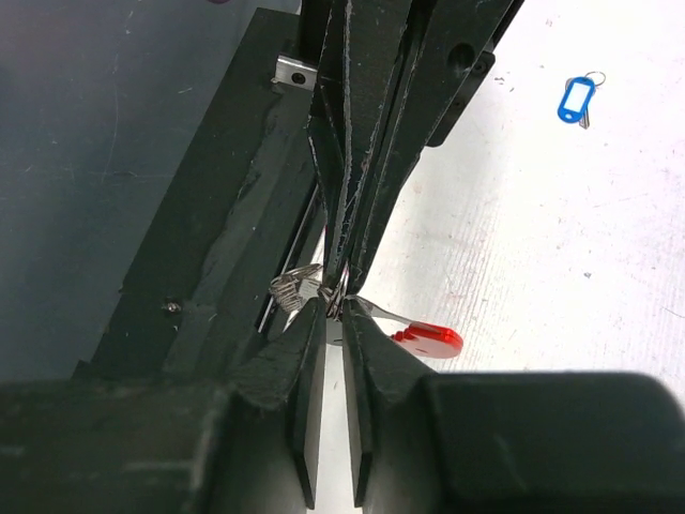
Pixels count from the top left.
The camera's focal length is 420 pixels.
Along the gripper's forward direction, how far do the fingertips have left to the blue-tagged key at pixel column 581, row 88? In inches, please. 11.3 inches from the fingertips.
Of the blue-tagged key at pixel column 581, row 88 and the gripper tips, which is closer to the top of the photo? The blue-tagged key at pixel column 581, row 88 is closer to the top edge than the gripper tips.
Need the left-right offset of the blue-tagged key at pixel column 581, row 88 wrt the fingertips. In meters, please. For the blue-tagged key at pixel column 581, row 88: 0.228 meters to the right.
